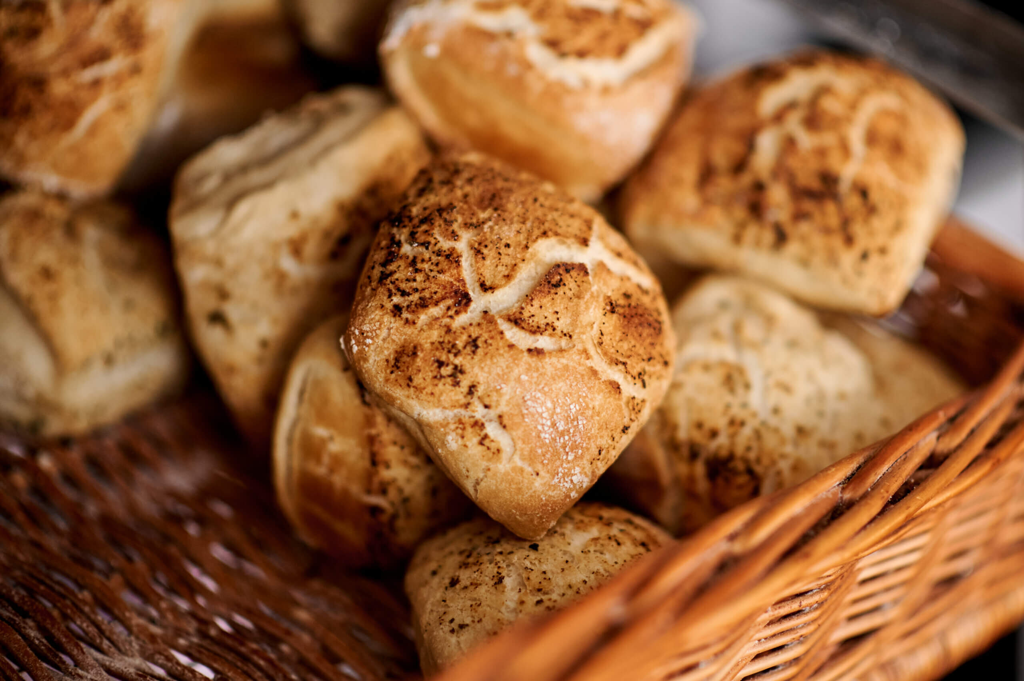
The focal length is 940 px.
- Estimate how far from the lens the crusty bread roll at pixel 510,337 is. Answer in meters.
- 0.224 m.
- How far do you reckon the crusty bread roll at pixel 510,337 is from the spot at pixel 615,148, in meters?
- approx 0.094 m
- distance camera the spot at pixel 908,136
Answer in meters.
- About 0.289 m from the camera.
- What is the distance between the camera and the spot at pixel 615,148, in meters?
- Roughly 0.291 m.
- From this vantage point, how far off is the spot at pixel 1017,268, in meters?
- Depth: 0.306 m.
- please estimate depth for the spot at pixel 450,423
Answer in meters.
- Close to 0.224 m.
- how far apart the spot at pixel 1017,268 and the spot at pixel 450,423
Answer in meters.
- Straight line: 0.201 m.
